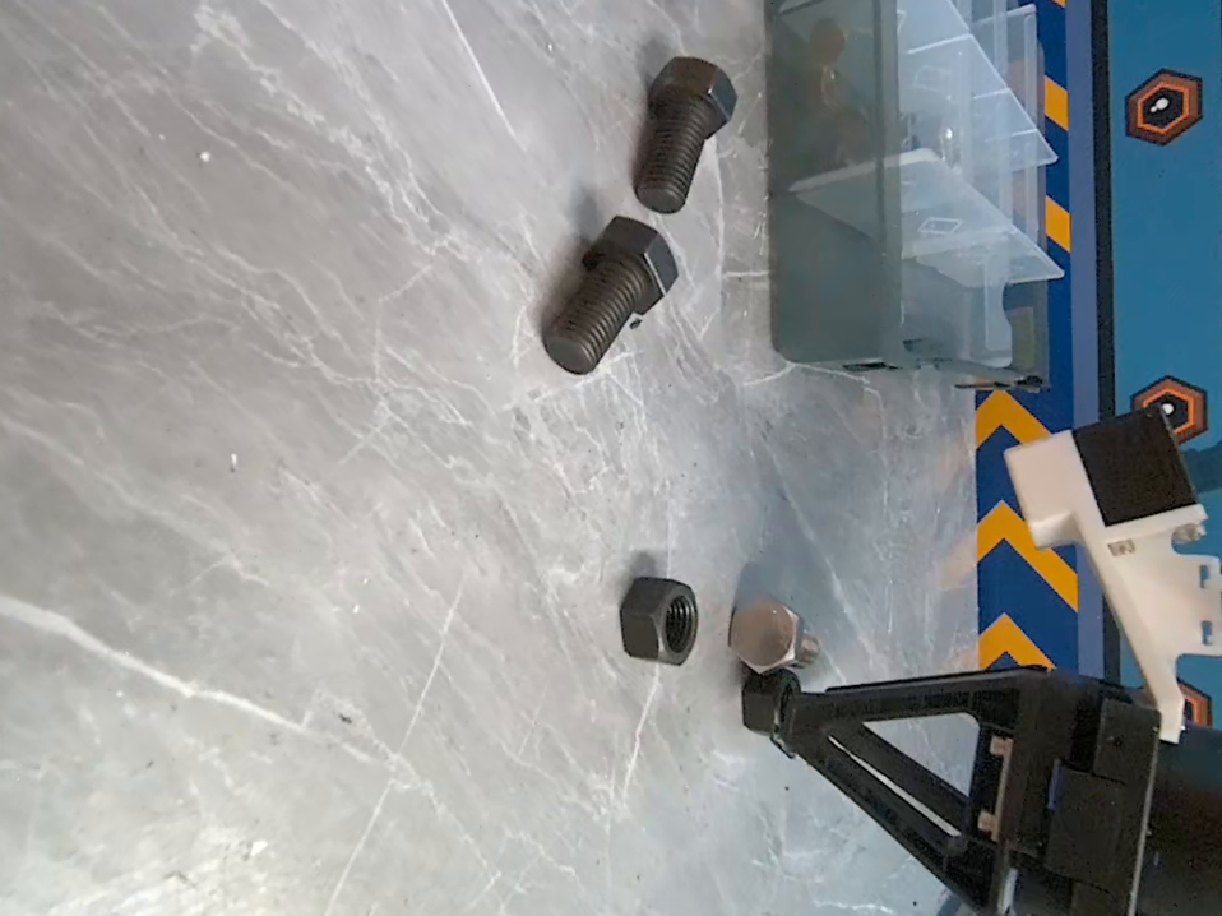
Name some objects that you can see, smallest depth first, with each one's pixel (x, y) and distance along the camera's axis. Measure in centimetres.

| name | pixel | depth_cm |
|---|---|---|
| black hex bolt | [630, 267] | 23.2 |
| black hex nut | [658, 616] | 25.5 |
| black hex bolt | [690, 100] | 26.2 |

